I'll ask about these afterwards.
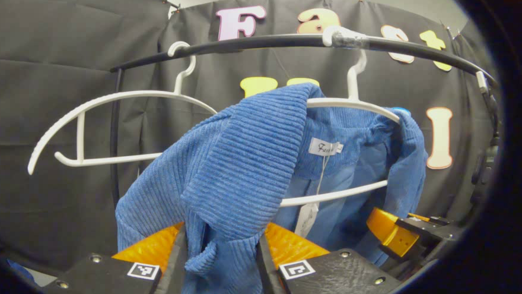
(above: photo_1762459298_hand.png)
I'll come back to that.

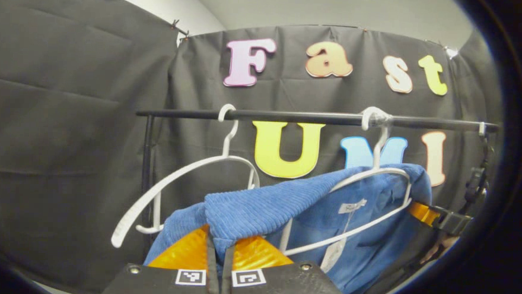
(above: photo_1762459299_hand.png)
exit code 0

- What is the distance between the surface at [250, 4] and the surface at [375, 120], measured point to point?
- 2.467 metres.
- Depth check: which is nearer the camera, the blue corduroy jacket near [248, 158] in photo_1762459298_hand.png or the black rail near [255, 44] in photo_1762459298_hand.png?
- The blue corduroy jacket.
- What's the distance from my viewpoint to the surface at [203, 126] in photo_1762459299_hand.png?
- 0.870 metres.
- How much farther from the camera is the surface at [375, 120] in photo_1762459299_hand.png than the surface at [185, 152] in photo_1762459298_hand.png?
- 0.108 metres.
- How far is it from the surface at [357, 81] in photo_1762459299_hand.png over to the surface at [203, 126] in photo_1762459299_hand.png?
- 0.788 metres.
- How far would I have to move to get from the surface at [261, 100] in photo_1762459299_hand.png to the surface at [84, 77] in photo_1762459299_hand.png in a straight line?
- 0.862 metres.
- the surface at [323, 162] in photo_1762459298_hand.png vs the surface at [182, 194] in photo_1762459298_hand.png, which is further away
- The surface at [323, 162] in photo_1762459298_hand.png.
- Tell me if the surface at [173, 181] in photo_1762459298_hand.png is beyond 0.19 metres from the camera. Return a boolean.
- False
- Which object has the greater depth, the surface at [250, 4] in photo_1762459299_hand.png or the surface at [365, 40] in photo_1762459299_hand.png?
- The surface at [250, 4] in photo_1762459299_hand.png.
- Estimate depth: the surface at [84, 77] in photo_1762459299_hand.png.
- 0.500 metres.
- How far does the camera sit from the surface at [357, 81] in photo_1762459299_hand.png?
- 0.779 metres.
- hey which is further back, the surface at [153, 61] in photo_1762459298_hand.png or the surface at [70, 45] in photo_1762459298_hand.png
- The surface at [70, 45] in photo_1762459298_hand.png.
